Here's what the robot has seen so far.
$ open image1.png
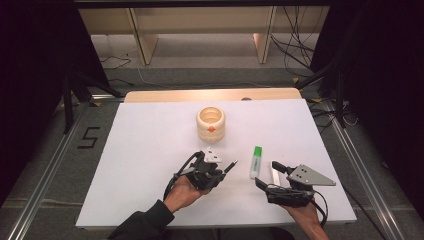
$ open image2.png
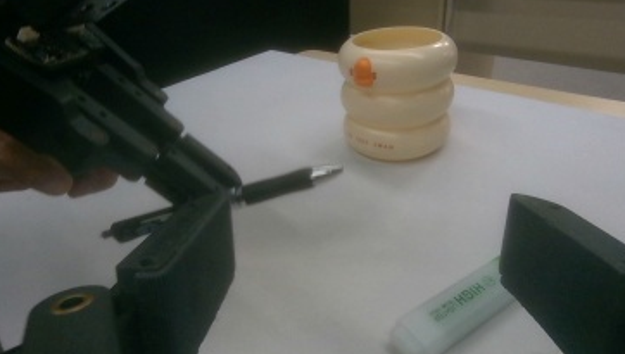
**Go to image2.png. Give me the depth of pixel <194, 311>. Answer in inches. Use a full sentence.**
Relative to the camera, pixel <194, 311> sits at a depth of 2.9 inches.

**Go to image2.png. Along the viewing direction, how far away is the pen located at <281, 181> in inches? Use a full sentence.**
The estimated depth of the pen located at <281, 181> from the camera is 7.7 inches.

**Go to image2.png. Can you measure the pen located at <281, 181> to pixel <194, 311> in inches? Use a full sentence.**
As the crow flies, the pen located at <281, 181> to pixel <194, 311> is 4.9 inches.

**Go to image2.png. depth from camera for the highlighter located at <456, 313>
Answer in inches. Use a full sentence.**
Seen from the camera, the highlighter located at <456, 313> lies at a depth of 7.3 inches.

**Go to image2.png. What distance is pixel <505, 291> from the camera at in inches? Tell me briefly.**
The camera's distance to pixel <505, 291> comes out to 7.6 inches.

